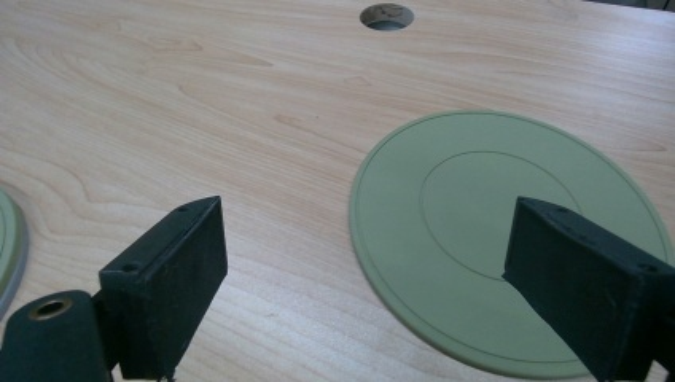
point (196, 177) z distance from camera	0.21 metres.
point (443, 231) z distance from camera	0.18 metres.
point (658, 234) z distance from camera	0.17 metres.
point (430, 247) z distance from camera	0.17 metres.
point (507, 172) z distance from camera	0.20 metres.
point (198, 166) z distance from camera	0.22 metres.
